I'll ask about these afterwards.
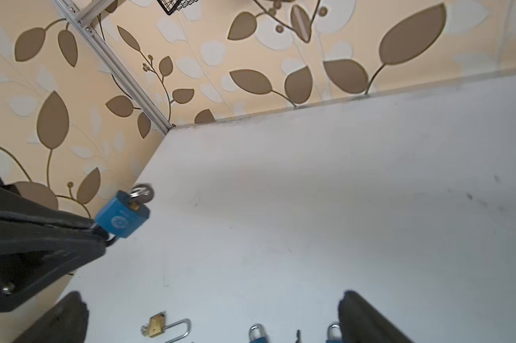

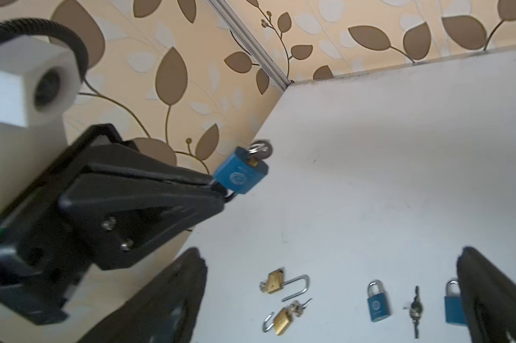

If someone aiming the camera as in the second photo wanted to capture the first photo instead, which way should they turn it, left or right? Right.
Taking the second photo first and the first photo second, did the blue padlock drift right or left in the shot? Left.
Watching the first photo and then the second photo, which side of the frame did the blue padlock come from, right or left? Left.
